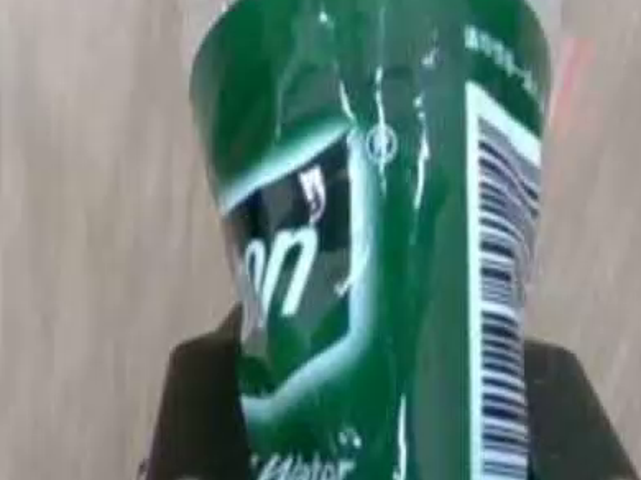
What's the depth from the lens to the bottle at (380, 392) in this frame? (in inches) 3.6 in
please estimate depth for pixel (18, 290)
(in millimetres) 233 mm
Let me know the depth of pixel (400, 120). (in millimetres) 99 mm
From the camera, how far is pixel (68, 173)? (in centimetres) 25.1 cm
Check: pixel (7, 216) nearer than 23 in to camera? yes
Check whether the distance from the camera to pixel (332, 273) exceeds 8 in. no
